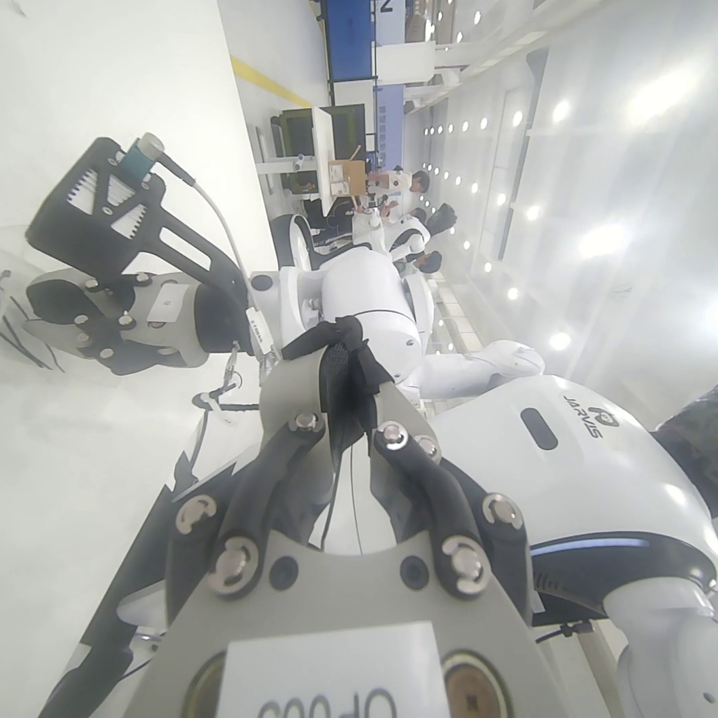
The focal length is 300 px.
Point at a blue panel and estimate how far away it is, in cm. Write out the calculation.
Location: (346, 33)
Endpoints: (329, 40), (372, 37)
Span in pixels = sqrt((372 - 329)^2 + (40 - 37)^2) = 43 px
Real span: about 61.9 cm
Distance = focal length * real span / span in pixels = 300 * 61.9 / 43 = 431.9 cm
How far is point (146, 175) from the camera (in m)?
0.158
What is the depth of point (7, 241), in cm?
21.9
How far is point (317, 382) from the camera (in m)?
0.103
